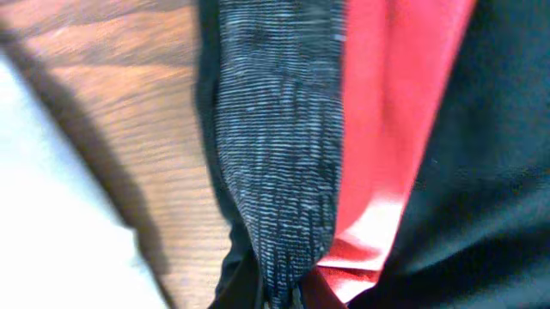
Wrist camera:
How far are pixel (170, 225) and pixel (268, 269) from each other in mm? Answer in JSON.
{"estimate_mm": 74}
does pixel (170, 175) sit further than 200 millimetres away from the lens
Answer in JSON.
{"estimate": false}
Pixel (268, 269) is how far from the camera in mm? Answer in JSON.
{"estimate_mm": 72}
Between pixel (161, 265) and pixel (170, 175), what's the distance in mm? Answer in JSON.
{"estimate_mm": 54}
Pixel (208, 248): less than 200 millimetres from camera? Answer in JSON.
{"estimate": true}
